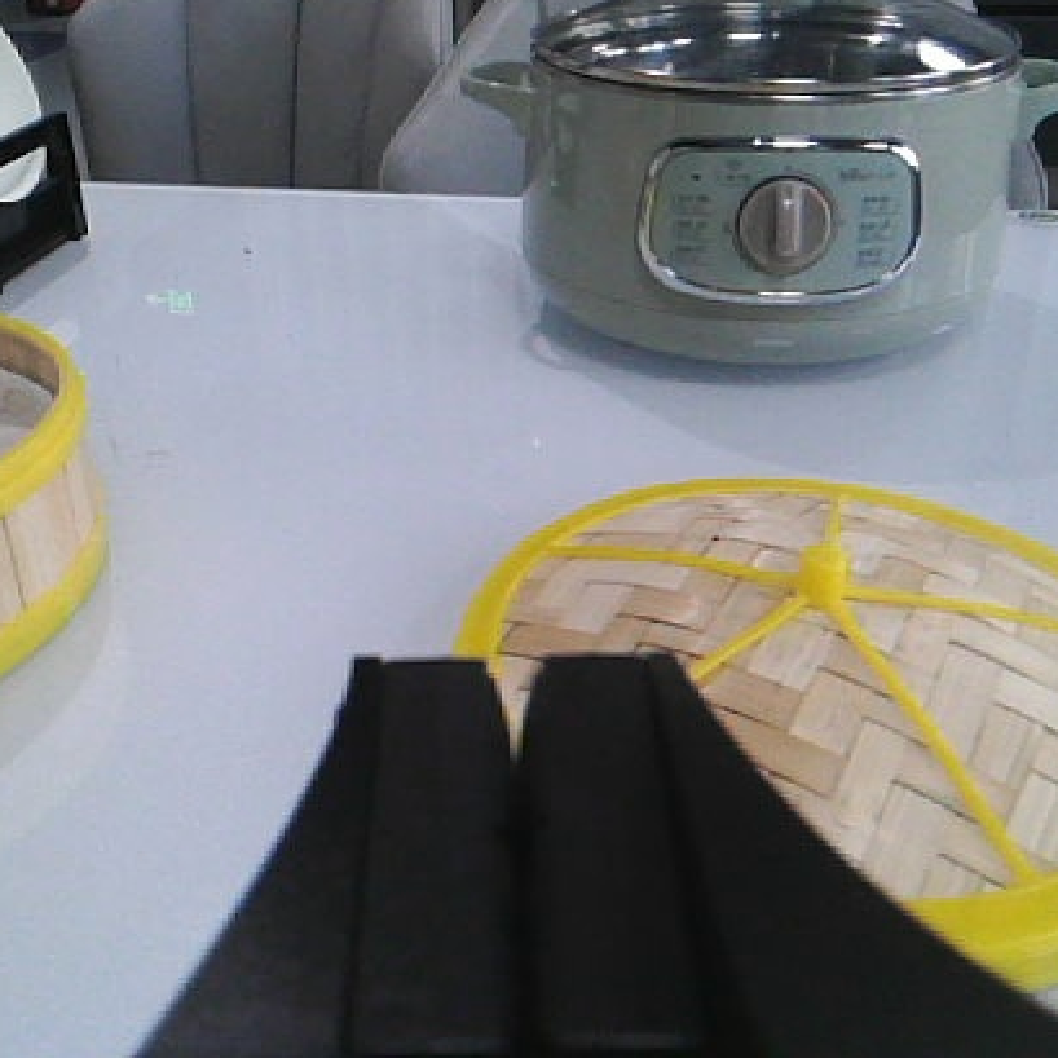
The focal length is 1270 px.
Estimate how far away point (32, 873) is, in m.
0.340
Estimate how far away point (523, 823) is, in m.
0.095
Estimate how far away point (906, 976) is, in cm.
7.2
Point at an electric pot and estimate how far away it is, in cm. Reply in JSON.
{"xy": [772, 140], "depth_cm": 54.1}
